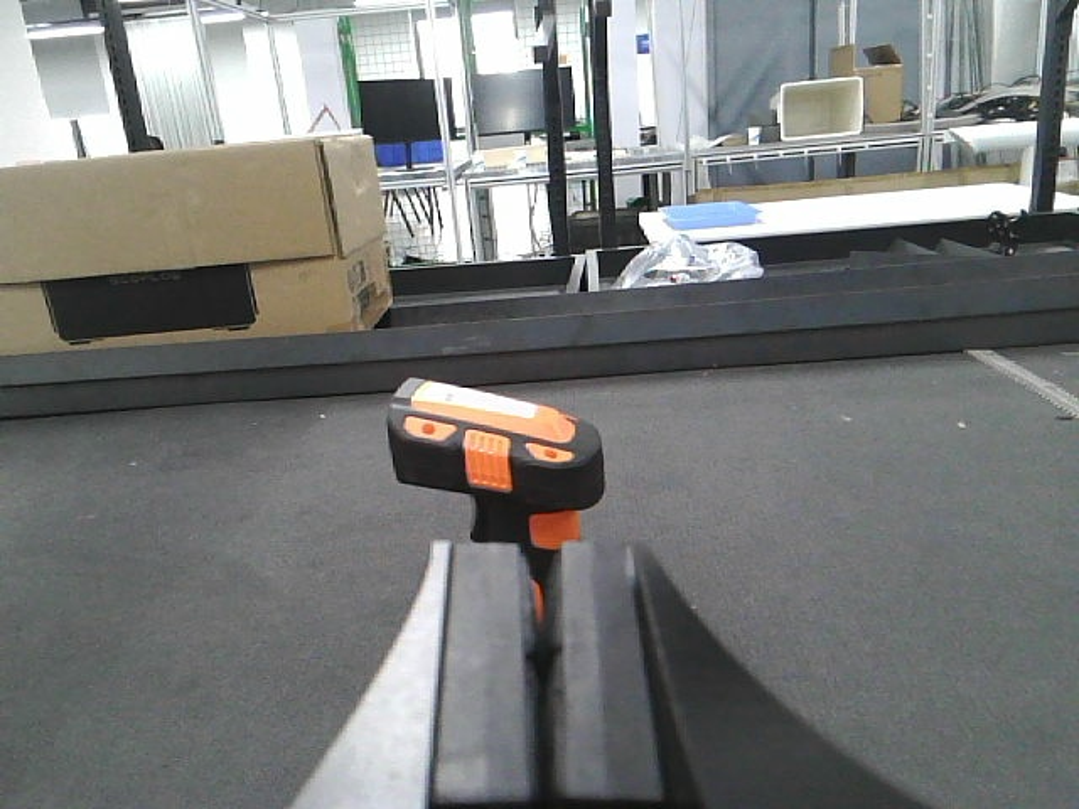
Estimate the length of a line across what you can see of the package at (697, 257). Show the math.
Actual span: about 26.1 cm
Opposite edges: (629, 263), (755, 253)
Apparent span = sqrt((755 - 629)^2 + (263 - 253)^2) = 126 px
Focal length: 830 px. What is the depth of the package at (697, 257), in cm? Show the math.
Depth = focal length * actual span / apparent span = 830 * 26.1 / 126 = 171.9 cm
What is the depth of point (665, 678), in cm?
8.5
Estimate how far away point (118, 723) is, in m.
0.487
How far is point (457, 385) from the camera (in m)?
1.003
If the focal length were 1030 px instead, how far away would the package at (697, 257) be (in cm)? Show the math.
Depth = focal length * actual span / apparent span = 1030 * 26.1 / 126 = 213.4 cm
